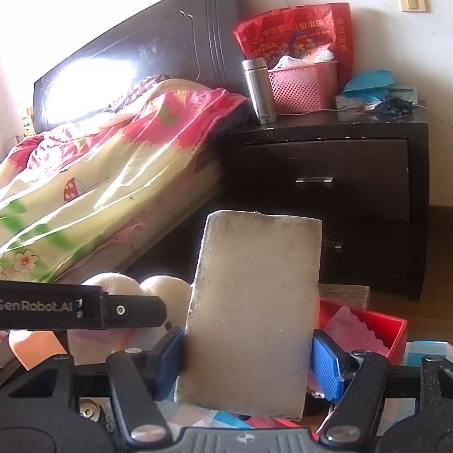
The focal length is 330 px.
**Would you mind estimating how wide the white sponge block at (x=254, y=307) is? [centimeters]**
5 cm

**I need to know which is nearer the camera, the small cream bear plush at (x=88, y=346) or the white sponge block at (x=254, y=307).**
The white sponge block

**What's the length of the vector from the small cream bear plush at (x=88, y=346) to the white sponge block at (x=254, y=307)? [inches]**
5 in

